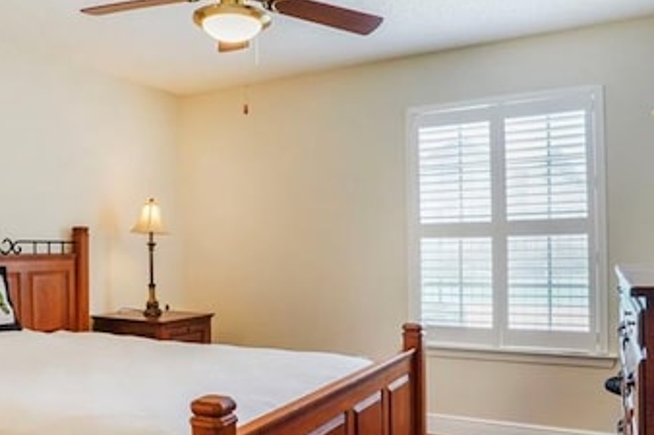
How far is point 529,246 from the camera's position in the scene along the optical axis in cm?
396

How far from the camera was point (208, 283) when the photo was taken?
197 inches

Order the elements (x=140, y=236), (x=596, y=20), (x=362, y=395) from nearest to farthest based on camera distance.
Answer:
(x=362, y=395), (x=596, y=20), (x=140, y=236)

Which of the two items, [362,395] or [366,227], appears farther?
[366,227]

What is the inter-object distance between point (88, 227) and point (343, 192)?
1817 millimetres

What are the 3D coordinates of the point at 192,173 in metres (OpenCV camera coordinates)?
(-1.12, -0.36, 5.10)

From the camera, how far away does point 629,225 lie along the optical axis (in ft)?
12.3

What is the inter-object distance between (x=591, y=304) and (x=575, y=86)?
1297 mm

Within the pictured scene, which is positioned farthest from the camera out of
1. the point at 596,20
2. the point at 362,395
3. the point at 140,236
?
the point at 140,236

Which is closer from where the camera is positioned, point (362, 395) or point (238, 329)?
point (362, 395)

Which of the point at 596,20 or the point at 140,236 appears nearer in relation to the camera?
the point at 596,20

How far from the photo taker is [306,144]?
4.65 meters

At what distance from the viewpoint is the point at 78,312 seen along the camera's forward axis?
3.94 meters

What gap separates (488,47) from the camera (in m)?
4.12

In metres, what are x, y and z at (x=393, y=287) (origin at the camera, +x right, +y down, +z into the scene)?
(0.45, 0.49, 4.33)

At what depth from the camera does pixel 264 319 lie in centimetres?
478

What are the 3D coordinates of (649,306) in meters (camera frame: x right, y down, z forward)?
(0.58, 0.16, 1.18)

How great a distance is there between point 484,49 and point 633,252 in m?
1.53

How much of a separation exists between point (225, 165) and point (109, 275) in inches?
49.9

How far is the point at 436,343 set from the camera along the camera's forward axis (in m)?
4.19

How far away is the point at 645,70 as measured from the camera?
148 inches

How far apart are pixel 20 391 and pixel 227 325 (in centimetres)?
277

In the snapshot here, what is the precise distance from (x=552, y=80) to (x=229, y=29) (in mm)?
2365
